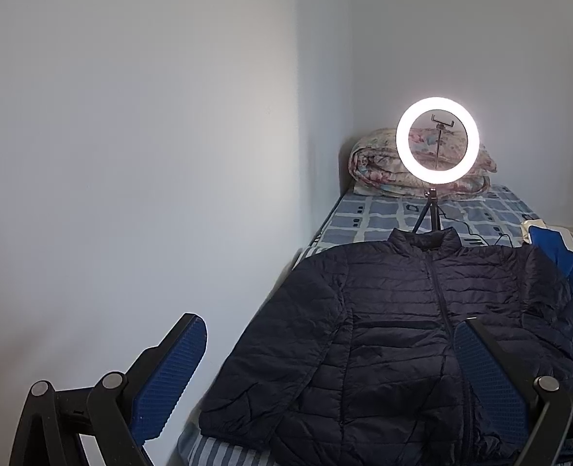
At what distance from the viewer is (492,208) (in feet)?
3.969

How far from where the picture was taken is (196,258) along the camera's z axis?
0.450 meters

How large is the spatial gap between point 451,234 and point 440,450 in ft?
2.209

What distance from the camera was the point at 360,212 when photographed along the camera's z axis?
125.5cm

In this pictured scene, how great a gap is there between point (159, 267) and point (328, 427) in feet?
1.061

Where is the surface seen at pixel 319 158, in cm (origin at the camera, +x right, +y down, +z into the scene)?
(12.1, -27.8, 108.8)

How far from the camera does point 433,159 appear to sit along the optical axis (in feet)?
2.706

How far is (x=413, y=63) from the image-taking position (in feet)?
4.919

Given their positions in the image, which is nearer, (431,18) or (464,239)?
(464,239)

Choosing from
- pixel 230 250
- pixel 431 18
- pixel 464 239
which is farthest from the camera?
pixel 431 18

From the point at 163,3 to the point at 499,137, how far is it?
6.427ft

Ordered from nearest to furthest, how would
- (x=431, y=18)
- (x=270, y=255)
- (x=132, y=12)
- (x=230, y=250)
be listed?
1. (x=132, y=12)
2. (x=230, y=250)
3. (x=270, y=255)
4. (x=431, y=18)

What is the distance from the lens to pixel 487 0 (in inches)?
44.63

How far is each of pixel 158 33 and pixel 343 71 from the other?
132.5cm

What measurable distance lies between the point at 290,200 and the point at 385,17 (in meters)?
1.508

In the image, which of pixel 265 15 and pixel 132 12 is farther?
pixel 265 15

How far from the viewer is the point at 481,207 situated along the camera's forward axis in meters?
1.233

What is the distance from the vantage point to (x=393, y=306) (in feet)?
2.033

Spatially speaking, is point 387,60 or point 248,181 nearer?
point 248,181

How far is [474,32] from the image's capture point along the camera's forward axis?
1.272 meters

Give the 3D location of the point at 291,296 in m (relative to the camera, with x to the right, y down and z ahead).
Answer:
(0.009, 0.143, 0.662)

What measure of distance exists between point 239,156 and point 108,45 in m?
0.341

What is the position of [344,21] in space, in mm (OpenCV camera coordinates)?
(281, -1187, 1346)
